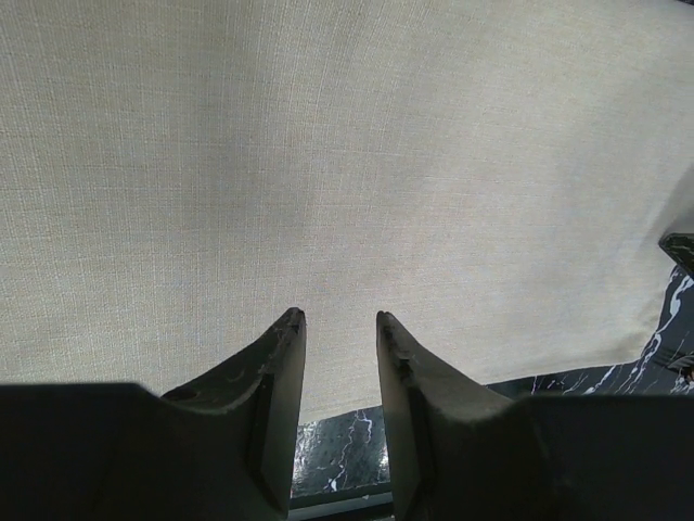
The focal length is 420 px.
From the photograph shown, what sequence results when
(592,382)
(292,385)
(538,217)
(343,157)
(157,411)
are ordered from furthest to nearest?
1. (592,382)
2. (538,217)
3. (343,157)
4. (292,385)
5. (157,411)

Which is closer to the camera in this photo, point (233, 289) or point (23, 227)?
point (23, 227)

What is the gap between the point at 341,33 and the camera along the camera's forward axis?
160mm

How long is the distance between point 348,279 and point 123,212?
0.106 metres

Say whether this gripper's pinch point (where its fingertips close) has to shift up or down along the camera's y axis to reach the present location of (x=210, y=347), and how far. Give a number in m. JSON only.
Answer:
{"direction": "down", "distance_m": 0.021}

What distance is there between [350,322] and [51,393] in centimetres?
20.0

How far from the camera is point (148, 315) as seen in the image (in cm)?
18.3

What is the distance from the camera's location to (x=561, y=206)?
0.252 metres

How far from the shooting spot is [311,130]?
0.173m

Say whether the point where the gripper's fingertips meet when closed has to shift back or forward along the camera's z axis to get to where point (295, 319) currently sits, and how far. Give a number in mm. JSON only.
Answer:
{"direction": "back", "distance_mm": 18}

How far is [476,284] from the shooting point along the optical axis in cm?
25.5

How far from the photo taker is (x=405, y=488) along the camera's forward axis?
7.6cm

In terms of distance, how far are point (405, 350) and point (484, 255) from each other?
0.158 m

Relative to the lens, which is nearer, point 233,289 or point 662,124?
point 233,289

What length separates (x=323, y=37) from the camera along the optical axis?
15.9 centimetres

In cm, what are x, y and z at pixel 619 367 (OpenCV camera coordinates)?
(24.8, 9.4, 38.3)

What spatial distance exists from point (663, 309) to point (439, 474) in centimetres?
40.2

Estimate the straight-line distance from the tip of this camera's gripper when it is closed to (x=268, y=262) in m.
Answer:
0.060

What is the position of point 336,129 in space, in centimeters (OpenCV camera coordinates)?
(-0.5, -5.6, 17.7)

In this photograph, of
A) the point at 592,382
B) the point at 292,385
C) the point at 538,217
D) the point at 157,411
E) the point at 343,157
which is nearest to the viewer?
the point at 157,411

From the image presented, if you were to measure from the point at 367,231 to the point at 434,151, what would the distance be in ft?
0.163

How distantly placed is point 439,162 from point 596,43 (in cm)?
9.9

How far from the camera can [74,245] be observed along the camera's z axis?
159 millimetres

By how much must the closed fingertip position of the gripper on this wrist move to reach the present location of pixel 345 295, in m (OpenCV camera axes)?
(0.000, -0.003, 0.071)

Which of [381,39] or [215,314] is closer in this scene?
[381,39]

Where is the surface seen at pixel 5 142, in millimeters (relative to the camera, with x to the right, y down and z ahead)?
(-112, -40, 137)

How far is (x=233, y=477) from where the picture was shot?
0.058 metres
